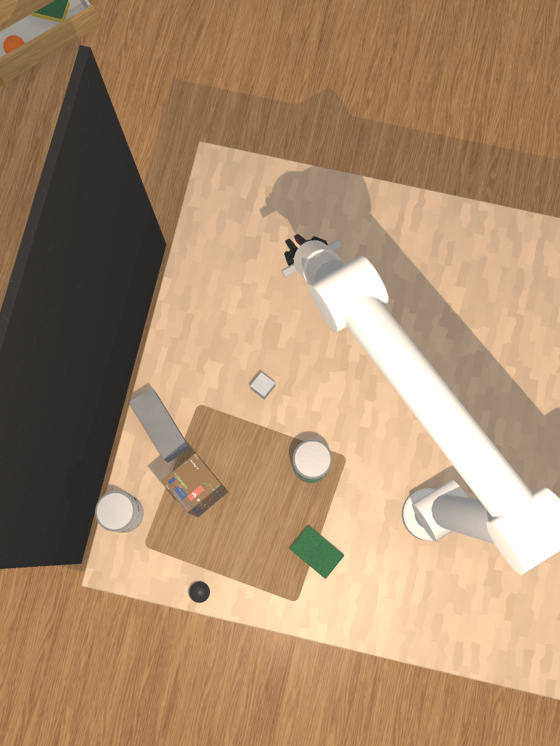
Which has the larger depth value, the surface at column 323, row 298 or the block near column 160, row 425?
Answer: It would be the block near column 160, row 425.
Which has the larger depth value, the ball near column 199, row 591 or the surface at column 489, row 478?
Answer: It would be the ball near column 199, row 591.
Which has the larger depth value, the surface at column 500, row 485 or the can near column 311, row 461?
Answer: It would be the can near column 311, row 461.
